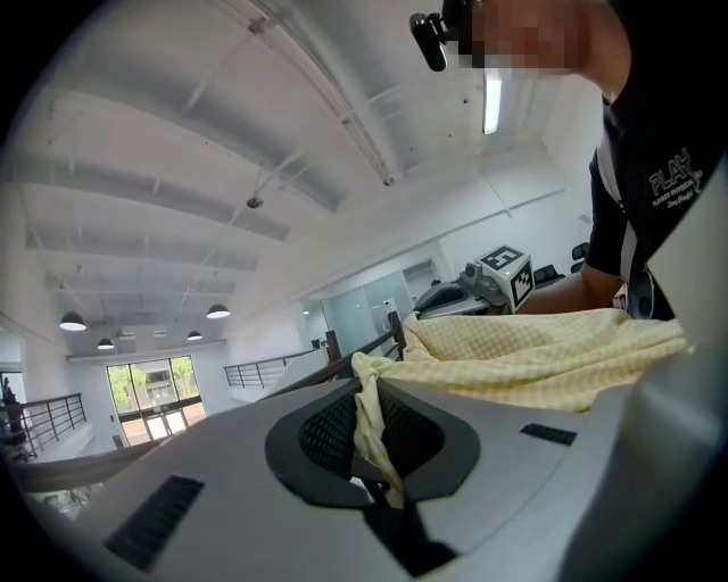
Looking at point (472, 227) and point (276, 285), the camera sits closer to point (472, 227).
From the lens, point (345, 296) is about 5.47 m away.
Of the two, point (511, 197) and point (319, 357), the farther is point (319, 357).
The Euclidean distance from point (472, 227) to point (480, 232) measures 0.15 m.
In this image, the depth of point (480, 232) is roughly 2.34 m.
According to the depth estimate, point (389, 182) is 2.72 m from the camera.
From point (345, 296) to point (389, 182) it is 3.62 m.
